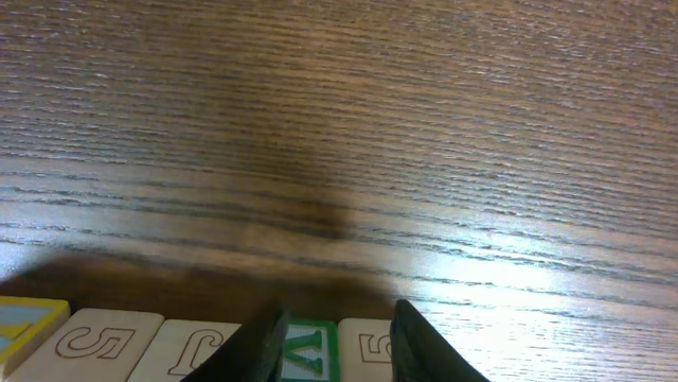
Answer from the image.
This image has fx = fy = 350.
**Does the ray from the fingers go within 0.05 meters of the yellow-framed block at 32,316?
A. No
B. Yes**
A

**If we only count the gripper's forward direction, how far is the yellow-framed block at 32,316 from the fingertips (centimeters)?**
0.9 centimeters

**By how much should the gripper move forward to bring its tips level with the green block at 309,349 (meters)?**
0.007 meters

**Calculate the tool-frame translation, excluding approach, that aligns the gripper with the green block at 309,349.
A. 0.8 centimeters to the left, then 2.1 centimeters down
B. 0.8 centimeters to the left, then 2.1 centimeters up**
A

